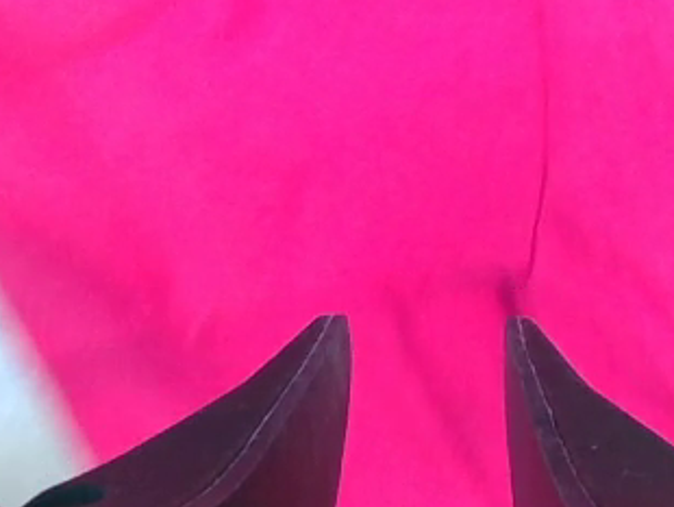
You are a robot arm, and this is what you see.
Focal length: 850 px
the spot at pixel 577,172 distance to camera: 0.258 metres.
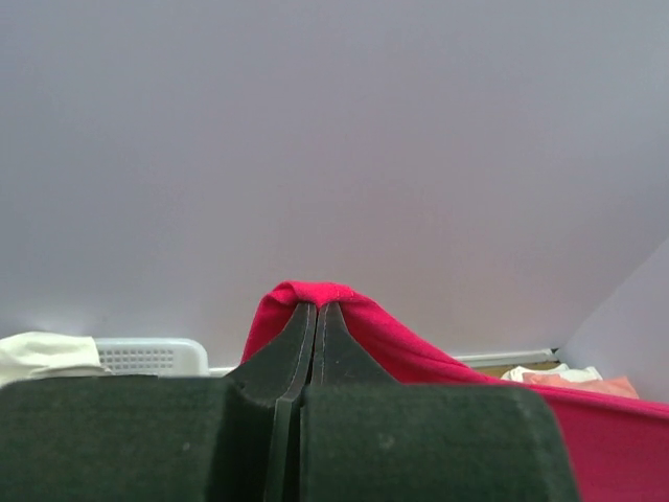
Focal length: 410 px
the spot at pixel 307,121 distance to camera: 0.469 metres.
